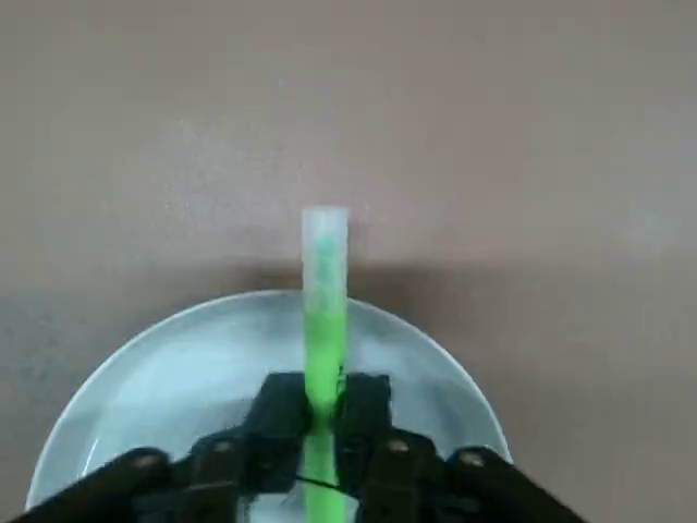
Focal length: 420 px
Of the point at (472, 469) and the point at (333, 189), the point at (333, 189) is lower.
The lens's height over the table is 0.177 metres.
